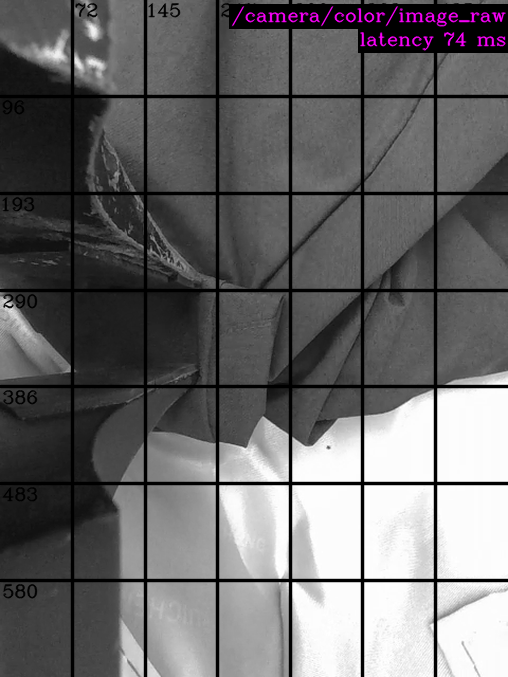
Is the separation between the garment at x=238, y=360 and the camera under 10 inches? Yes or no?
Yes
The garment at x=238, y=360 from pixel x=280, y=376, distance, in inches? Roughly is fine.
1 inch
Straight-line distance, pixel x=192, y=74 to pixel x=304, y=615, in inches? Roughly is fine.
9 inches
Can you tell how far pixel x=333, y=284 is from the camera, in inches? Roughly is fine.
6 inches
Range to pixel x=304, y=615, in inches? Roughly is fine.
7 inches
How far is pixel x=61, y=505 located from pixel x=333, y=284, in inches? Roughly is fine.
5 inches
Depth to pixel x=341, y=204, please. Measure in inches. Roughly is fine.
6 inches
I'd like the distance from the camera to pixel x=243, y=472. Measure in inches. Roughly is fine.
8 inches
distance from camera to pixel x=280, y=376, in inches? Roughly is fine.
6 inches
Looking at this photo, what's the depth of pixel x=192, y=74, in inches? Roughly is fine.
6 inches
